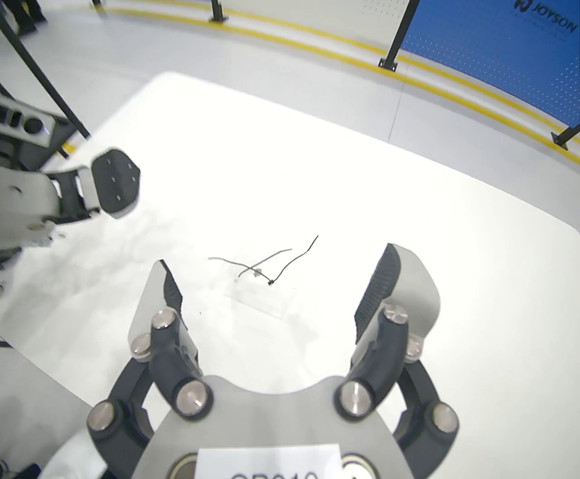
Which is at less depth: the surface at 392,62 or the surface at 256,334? That would be the surface at 256,334.
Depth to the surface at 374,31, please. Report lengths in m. It's roughly 1.6 m from the lens.
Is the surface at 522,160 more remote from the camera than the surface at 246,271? yes
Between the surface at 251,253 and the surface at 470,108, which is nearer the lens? the surface at 251,253
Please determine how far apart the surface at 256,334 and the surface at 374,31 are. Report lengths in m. Looks like 2.2 m.
